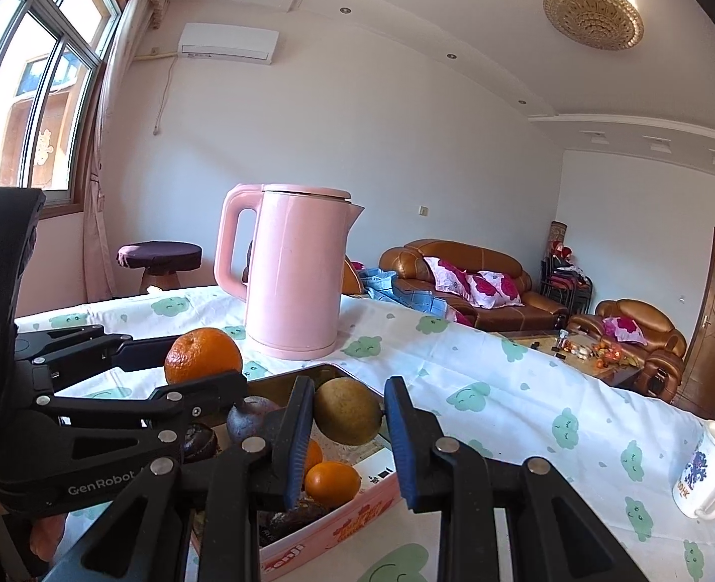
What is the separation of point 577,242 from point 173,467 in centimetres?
481.5

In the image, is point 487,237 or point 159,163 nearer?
point 159,163

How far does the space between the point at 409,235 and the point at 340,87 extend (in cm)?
153.7

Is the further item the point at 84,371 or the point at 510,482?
the point at 84,371

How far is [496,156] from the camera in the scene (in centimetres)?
315.5

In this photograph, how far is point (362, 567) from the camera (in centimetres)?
13.7

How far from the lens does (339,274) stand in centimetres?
42.1

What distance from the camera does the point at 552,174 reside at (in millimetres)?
3659

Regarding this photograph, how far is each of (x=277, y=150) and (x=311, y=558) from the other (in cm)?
253.5

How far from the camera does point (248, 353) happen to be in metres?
0.39

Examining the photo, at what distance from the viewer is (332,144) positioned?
2.40 metres

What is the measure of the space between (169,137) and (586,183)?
16.432 feet

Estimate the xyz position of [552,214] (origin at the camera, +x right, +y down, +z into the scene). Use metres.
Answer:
(2.924, -1.178, 3.851)

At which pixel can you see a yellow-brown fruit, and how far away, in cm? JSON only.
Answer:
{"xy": [347, 411], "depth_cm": 10.5}

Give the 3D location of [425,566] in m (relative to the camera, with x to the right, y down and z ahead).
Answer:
(0.047, 0.180, 0.139)

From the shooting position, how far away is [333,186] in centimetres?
251.3

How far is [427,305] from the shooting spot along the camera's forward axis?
1610 millimetres

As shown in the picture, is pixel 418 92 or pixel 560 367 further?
pixel 418 92
